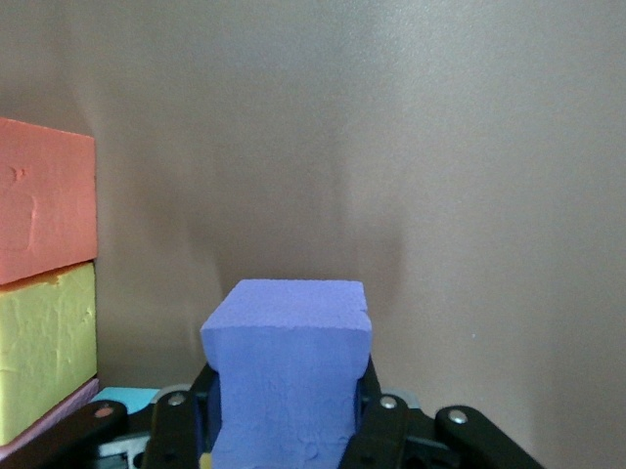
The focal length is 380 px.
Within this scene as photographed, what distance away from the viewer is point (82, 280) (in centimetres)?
18.6

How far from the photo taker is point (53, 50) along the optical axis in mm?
182

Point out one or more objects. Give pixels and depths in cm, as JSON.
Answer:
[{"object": "violet block", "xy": [290, 375], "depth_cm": 13.1}]

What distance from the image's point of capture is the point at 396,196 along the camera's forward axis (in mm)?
182

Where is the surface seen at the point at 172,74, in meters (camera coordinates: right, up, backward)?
(-0.069, 0.079, -0.180)

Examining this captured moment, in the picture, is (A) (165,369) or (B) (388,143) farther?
(A) (165,369)

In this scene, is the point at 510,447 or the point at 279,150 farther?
the point at 279,150

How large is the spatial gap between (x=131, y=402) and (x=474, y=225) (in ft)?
0.64

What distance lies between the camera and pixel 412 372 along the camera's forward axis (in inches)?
7.64

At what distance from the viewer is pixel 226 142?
0.18 m

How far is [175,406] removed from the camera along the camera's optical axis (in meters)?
0.11

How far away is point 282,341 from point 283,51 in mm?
131

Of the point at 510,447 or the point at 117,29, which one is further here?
the point at 117,29

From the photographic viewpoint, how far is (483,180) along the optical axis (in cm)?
17.9

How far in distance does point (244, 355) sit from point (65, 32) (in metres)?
0.18

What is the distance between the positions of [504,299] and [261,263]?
0.399 ft

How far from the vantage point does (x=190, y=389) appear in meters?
0.12

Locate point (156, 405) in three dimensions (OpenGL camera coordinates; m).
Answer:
(-0.048, -0.050, -0.114)
